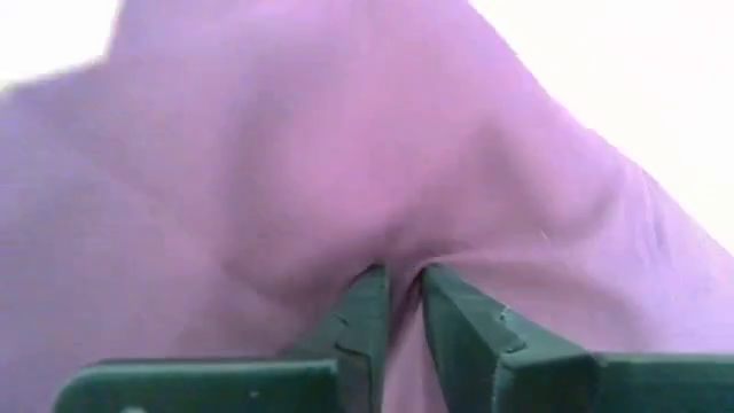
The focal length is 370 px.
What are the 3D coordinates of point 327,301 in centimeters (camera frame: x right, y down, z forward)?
(-1.4, 2.9, 11.9)

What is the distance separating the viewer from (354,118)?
0.126m

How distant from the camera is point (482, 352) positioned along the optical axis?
62mm

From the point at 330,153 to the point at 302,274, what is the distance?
0.130ft

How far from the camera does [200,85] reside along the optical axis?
0.118m

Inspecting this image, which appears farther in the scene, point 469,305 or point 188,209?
point 188,209

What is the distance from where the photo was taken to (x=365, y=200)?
0.391 ft

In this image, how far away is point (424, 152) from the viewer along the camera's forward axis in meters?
0.128

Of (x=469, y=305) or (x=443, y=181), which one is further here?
(x=443, y=181)

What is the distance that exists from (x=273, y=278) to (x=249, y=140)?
1.72 inches

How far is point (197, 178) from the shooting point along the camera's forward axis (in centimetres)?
11.4

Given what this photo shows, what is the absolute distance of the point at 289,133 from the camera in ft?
0.392

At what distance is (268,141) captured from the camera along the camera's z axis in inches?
4.63

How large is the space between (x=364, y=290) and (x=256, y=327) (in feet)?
0.155

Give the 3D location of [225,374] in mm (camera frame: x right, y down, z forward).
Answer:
(-14, 15, 34)

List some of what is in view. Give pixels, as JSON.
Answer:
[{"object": "maroon cloth", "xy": [401, 255]}]
